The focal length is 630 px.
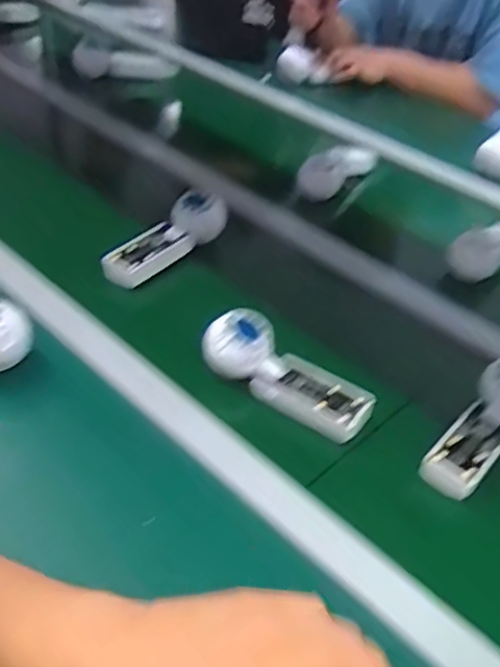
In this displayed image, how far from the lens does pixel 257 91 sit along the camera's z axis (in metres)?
1.364

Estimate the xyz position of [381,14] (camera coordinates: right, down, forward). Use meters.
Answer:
(0.299, -0.719, 1.459)

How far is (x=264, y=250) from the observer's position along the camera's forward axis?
142.8cm

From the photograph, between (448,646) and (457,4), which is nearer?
(448,646)

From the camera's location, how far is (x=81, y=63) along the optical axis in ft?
3.923

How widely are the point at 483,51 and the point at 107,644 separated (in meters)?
1.387

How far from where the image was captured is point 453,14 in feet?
4.355

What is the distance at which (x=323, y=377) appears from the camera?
0.603m

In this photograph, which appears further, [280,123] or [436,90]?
[280,123]

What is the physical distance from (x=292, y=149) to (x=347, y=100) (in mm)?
272

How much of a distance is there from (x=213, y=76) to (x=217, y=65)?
6.5 centimetres

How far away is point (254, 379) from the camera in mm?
606

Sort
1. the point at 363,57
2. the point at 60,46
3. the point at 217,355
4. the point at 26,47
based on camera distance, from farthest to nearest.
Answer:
1. the point at 60,46
2. the point at 26,47
3. the point at 363,57
4. the point at 217,355

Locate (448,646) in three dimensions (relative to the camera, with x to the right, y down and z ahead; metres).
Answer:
(0.197, 0.311, 0.599)

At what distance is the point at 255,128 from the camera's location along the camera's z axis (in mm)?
1590

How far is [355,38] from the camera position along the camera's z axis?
1504 millimetres

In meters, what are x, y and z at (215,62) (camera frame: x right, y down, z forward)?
(-0.077, -0.605, 1.446)

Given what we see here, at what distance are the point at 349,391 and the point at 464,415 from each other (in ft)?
0.365

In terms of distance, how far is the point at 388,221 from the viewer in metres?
1.359

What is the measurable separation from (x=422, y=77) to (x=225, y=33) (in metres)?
0.441

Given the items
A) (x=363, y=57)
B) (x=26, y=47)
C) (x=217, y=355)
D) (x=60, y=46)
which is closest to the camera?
(x=217, y=355)

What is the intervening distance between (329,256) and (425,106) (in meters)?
0.368
